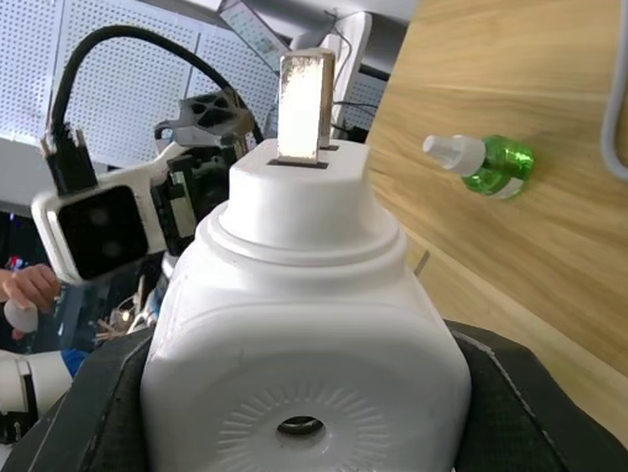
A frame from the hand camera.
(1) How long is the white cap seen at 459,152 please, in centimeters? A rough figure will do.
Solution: 4 cm
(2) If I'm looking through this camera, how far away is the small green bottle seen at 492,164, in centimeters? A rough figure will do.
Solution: 35 cm
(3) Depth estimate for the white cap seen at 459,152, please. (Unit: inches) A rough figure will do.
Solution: 14 in
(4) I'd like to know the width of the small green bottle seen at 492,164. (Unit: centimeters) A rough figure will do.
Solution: 4 cm
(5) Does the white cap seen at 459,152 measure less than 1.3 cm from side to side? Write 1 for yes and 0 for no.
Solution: 0
